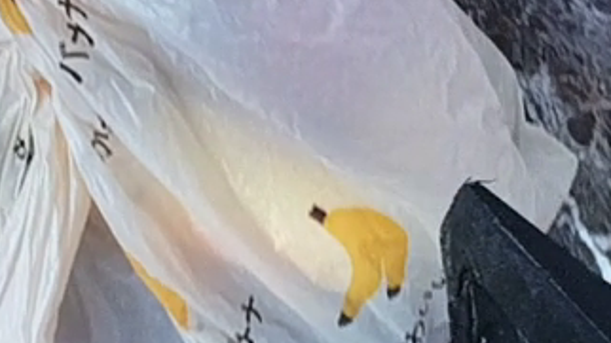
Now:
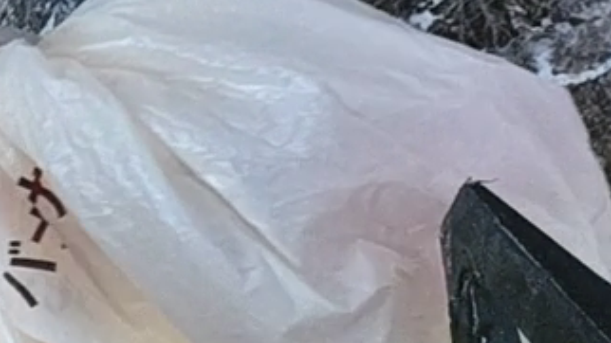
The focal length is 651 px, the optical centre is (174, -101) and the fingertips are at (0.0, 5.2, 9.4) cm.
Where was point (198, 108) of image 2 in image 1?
out of view
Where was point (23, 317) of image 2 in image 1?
[76, 99]
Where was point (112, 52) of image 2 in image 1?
out of view
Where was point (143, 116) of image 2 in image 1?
out of view
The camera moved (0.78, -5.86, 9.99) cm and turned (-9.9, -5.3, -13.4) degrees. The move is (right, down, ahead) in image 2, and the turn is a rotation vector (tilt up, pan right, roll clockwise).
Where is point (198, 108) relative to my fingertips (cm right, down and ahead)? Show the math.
Same point in image 1: out of view, so can't triangulate
Depth ~ 10.7 cm
Right of the camera ~ 0.4 cm
Down from the camera ~ 3.6 cm
From the fingertips = (right, down, depth) - fingertips = (0.4, 3.6, 10.7) - (0.0, 5.2, 9.4) = (0.4, -1.6, 1.3) cm
Between the fingers? no
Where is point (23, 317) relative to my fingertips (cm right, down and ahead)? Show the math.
Same point in image 1: (76, 99)
Lens distortion: too large to triangulate
Depth ~ 10.3 cm
Right of the camera ~ -2.8 cm
Down from the camera ~ 7.9 cm
From the fingertips = (right, down, depth) - fingertips = (-2.8, 7.9, 10.3) - (0.0, 5.2, 9.4) = (-2.8, 2.7, 0.9) cm
Between the fingers? no
